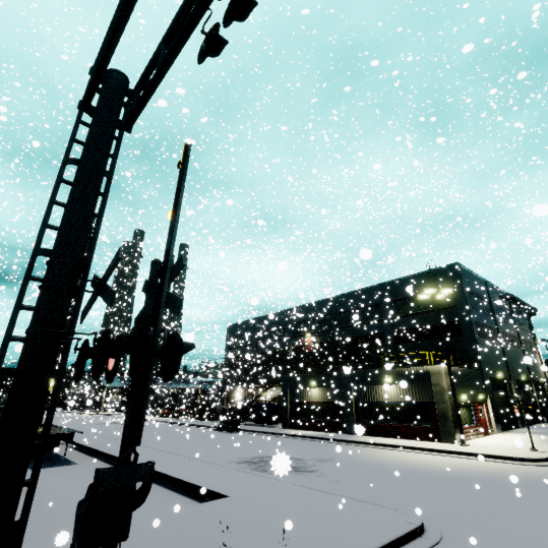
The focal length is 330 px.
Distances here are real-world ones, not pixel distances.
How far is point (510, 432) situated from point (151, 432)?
32603mm

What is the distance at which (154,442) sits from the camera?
86.1ft

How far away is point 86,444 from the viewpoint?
23.5m

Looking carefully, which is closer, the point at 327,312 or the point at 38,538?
the point at 38,538

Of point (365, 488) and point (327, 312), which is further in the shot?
point (327, 312)

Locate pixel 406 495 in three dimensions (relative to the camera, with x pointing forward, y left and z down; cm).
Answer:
(1141, -457, 758)

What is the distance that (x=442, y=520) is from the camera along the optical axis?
9137mm

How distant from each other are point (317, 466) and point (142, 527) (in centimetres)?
1026

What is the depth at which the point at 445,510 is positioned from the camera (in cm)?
983

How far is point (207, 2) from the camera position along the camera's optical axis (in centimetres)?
438

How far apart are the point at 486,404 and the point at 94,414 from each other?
235 feet

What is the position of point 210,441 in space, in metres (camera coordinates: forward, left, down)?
(26.30, 4.82, 12.98)

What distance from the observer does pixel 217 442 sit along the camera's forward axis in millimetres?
25655

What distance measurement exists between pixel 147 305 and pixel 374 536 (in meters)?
7.05

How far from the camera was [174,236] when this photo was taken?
5.73m

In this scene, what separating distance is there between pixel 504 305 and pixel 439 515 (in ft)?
113

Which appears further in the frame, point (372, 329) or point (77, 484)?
point (372, 329)

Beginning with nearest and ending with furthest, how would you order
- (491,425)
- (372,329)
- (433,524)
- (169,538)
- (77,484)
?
(169,538) < (433,524) < (77,484) < (491,425) < (372,329)

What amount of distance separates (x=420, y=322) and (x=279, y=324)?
2212 centimetres

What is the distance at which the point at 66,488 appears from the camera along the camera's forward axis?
1420 cm

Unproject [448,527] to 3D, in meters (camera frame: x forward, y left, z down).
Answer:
(8.65, -4.57, 6.57)

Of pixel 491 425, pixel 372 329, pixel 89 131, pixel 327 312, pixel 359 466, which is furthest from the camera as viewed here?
pixel 327 312

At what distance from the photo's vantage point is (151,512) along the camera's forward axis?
11.0 metres
